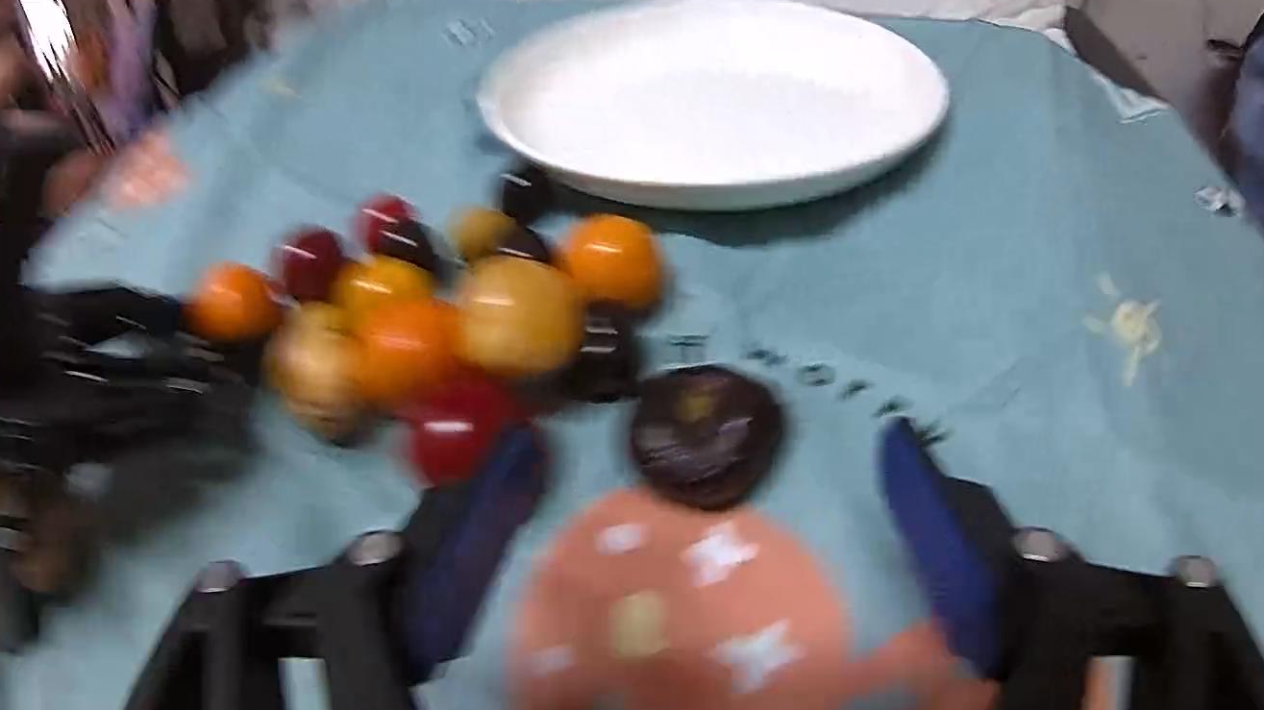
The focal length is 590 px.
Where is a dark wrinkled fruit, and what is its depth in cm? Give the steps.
Pixel: (705, 437)
Opposite edges: (632, 418), (778, 454)
Size in pixels = √((778 − 632)² + (454 − 418)²) = 150 px
True size ≈ 4.3 cm
Distance from the camera = focal length × true size / size in pixels = 590 × 4.3 / 150 = 16.9 cm
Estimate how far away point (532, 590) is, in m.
0.139
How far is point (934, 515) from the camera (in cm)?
8.8
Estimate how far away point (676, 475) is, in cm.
15.3
